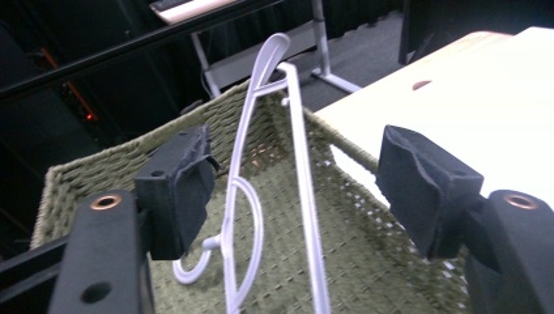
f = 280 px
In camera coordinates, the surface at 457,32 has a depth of 133.1 cm.
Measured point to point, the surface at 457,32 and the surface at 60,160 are 190.4 cm apart.
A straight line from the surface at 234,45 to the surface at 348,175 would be 157.8 cm long.
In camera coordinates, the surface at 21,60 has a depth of 109.4 cm.
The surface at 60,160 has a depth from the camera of 123.0 cm.
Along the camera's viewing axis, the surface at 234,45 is 165.6 cm out.
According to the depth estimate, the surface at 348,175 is 26.4 cm from the camera.
